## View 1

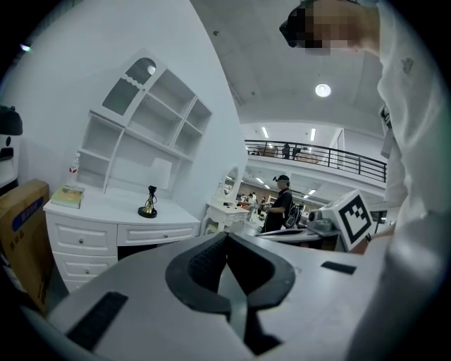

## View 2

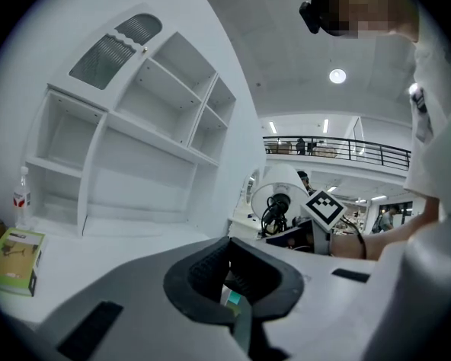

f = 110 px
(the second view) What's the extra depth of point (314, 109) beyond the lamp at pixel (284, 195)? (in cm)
My estimate is 336 cm.
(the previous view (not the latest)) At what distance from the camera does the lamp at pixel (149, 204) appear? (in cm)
I'd say 62 cm.
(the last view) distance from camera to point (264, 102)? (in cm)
Its depth is about 466 cm.
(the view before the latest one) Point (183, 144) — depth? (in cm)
Approximately 124 cm.
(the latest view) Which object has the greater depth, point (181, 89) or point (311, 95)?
I'd go with point (311, 95).
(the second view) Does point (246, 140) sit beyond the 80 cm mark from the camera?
yep
